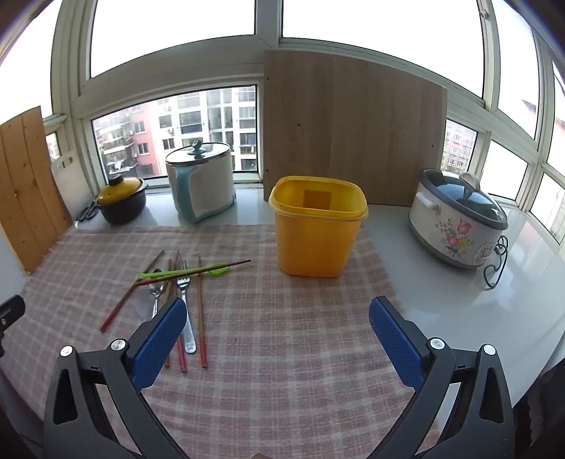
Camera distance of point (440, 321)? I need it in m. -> about 0.281 m
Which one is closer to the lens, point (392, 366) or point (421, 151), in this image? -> point (392, 366)
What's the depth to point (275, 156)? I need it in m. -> about 0.527 m
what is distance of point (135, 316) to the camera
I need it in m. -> about 0.286 m
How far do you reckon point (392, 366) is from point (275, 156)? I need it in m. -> about 0.510 m
